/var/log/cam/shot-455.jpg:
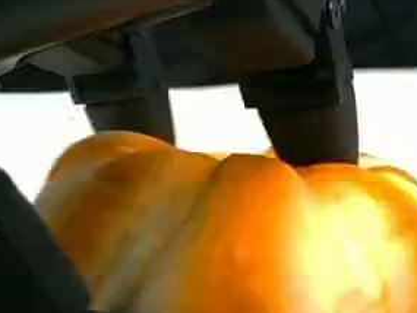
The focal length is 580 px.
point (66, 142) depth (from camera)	40.3 centimeters
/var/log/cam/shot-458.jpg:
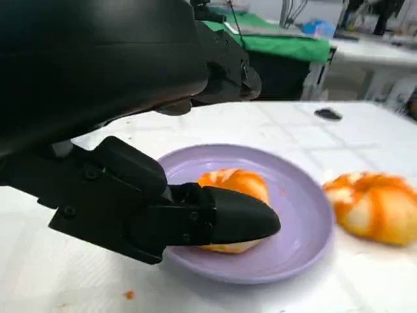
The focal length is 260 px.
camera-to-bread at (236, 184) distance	26.5 centimeters
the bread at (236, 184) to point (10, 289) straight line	20.4 centimeters
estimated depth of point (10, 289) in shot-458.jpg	19.1 centimeters
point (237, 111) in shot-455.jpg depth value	46.2 centimeters
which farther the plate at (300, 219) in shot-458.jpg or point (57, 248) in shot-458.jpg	the plate at (300, 219) in shot-458.jpg
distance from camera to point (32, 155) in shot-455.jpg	38.4 centimeters
